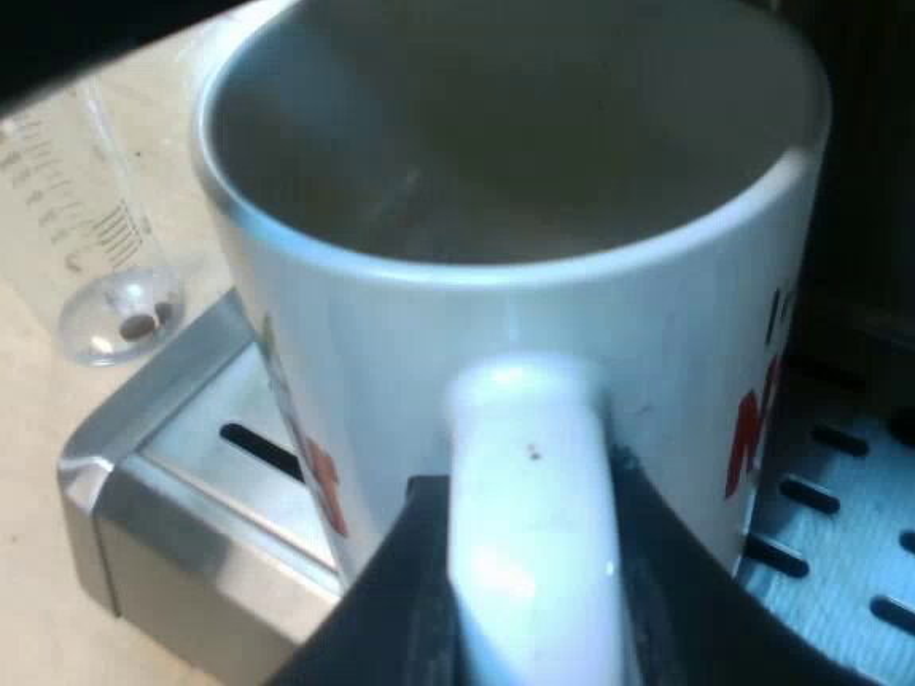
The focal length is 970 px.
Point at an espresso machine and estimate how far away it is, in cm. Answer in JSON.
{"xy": [879, 575], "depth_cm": 18.6}
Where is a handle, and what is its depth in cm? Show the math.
Position in the image: (532, 570)
Edges: (451, 519), (615, 519)
Apparent size = 615 − 451 = 164 px
True size ≈ 1.5 cm
Distance = focal length × true size ÷ apparent size = 970 × 1.5 ÷ 164 = 8.9 cm
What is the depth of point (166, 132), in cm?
38.5
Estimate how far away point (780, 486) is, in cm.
20.0
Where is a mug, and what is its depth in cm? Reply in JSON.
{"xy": [511, 180], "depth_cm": 17.9}
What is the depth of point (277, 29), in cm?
14.5
